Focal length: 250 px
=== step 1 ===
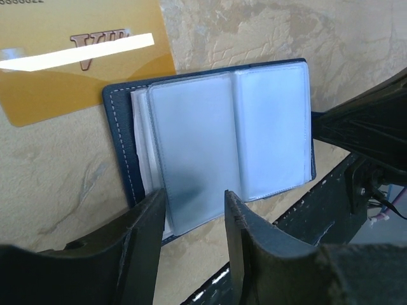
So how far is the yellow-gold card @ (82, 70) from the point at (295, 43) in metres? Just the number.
0.170

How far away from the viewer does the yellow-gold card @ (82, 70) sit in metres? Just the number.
0.117

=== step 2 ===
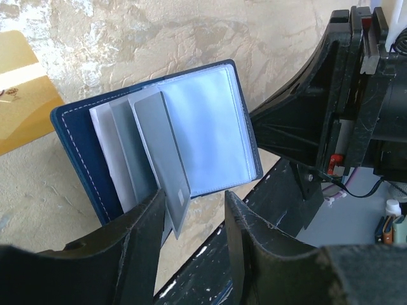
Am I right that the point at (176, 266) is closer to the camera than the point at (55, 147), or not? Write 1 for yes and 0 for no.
0

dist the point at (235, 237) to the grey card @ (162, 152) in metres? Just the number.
0.084

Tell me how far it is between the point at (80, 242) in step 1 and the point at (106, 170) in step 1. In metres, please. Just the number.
0.063

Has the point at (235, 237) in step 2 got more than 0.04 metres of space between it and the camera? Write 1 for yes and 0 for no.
1

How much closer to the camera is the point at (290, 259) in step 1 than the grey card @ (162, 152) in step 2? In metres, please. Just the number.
0.118

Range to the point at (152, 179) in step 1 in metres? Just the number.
0.142

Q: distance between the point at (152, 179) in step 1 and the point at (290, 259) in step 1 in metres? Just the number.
0.111

